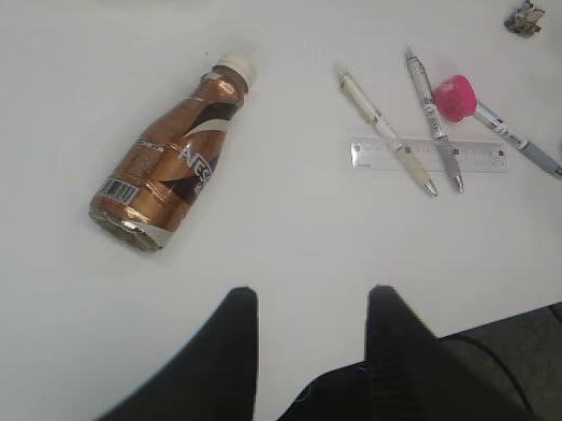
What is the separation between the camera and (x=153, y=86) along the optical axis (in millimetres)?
425

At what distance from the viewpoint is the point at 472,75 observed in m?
0.52

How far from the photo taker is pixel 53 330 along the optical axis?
368 millimetres

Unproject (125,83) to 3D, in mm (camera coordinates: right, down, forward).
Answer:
(-122, -100, 419)

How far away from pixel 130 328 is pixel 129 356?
0.73 inches

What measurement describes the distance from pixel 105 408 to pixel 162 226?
12.7 centimetres

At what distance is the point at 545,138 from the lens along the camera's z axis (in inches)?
20.70

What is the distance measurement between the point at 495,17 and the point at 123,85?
38.8cm

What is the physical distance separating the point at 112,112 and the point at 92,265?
0.387ft

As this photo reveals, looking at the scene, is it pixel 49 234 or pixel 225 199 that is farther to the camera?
pixel 225 199

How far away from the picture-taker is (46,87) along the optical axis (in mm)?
402

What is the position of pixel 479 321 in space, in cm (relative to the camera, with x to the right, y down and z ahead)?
(17.2, 9.6, 45.8)

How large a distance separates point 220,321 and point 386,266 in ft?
1.18

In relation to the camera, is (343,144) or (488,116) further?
(488,116)

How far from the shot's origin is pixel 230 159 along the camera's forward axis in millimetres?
429

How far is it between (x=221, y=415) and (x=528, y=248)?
47.4cm

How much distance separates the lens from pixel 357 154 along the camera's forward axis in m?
0.46

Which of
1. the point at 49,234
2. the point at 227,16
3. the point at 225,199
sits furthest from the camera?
the point at 227,16

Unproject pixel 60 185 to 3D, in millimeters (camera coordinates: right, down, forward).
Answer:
(-158, -18, 389)

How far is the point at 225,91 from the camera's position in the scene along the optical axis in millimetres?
394

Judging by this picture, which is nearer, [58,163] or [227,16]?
[58,163]

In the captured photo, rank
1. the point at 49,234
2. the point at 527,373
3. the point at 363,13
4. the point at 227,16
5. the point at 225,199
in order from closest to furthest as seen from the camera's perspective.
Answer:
the point at 49,234, the point at 225,199, the point at 227,16, the point at 363,13, the point at 527,373

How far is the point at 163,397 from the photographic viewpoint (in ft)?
0.26
